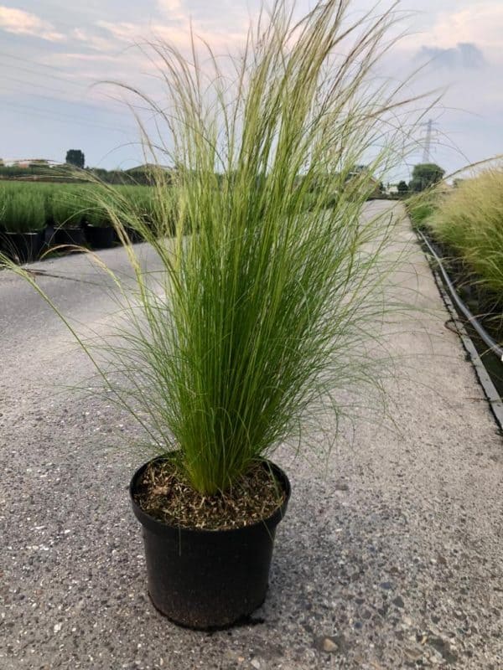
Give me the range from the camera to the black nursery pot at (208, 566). 1.31 meters
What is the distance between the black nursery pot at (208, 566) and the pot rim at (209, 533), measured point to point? 0.07 meters
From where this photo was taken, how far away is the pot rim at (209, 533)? 1.28 meters
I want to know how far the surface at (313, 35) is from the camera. 1.24 meters
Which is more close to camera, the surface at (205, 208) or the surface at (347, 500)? The surface at (205, 208)
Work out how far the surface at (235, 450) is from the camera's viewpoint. 1.36 meters
